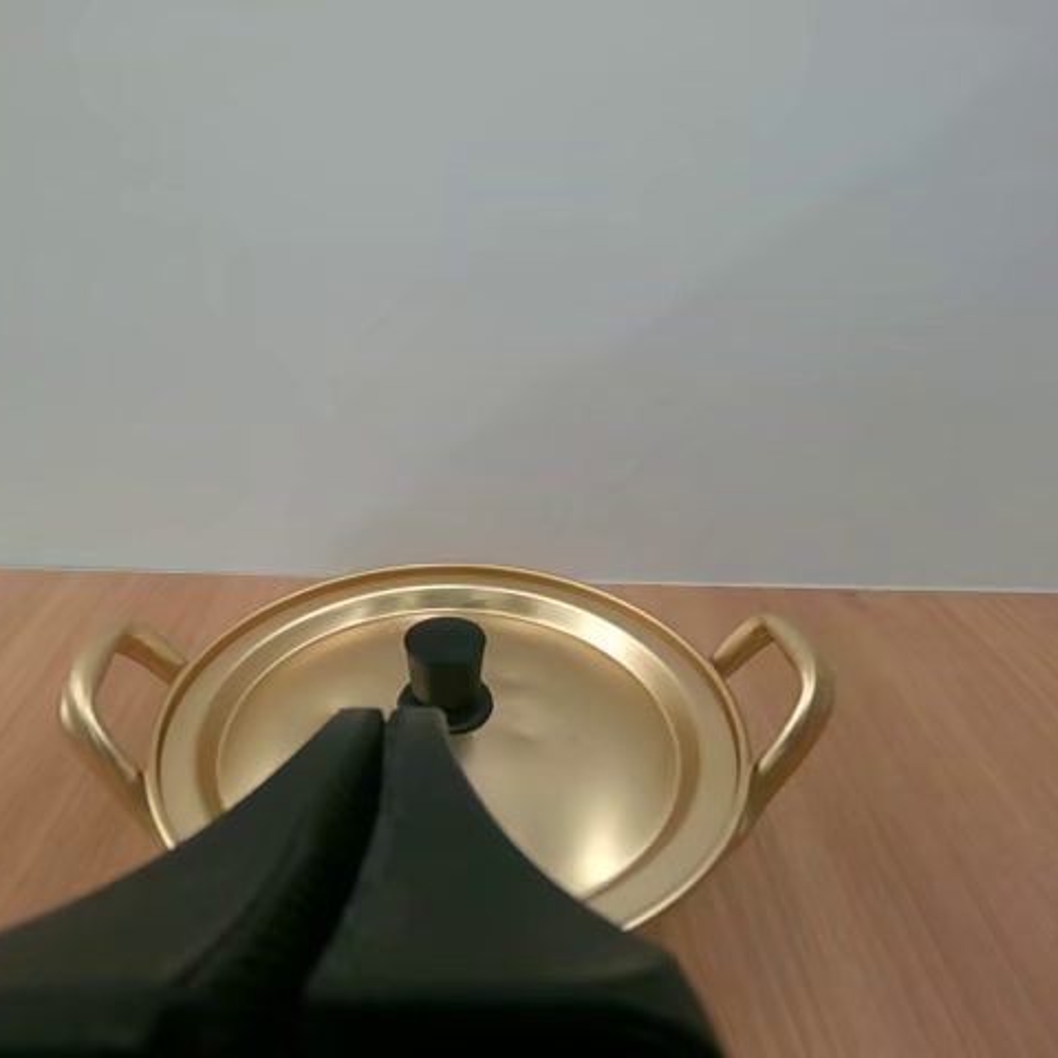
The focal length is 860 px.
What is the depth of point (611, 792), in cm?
22.7
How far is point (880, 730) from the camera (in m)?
0.35
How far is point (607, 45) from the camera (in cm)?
33.4
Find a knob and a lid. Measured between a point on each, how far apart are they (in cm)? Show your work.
Knob: pixel (444, 664), depth ≈ 23.1 cm
Lid: pixel (613, 750), depth ≈ 24.2 cm
Difference in the image plane ≈ 5.4 cm
Depth difference = 24.2 - 23.1 = 1.1 cm
Distance = √(difference in the image plane² + depth difference²) = √(5.4² + 1.1²) = 5.5 cm
